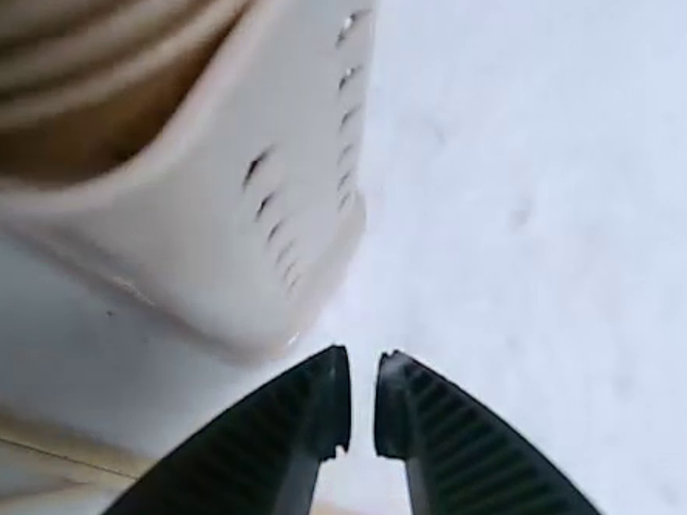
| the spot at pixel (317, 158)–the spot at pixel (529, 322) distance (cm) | 11.8 |
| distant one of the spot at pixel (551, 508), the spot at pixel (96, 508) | spot at pixel (96, 508) |
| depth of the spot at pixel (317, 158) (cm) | 13.4 |
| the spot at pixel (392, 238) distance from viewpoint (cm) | 23.2 |
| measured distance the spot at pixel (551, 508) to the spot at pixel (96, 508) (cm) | 15.9 |
